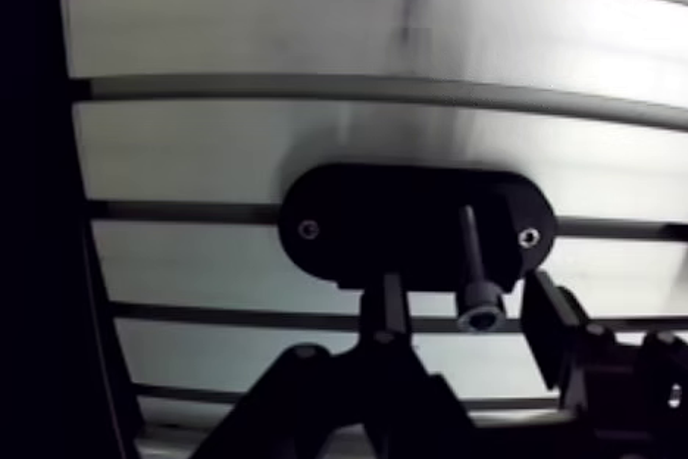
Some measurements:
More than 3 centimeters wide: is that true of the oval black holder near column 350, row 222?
yes
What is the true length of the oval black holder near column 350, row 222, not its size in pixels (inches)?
4.1
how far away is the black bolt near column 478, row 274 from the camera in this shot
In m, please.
0.176
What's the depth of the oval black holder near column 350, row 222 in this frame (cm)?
20.1
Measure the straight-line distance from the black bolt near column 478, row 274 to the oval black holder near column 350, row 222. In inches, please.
2.0
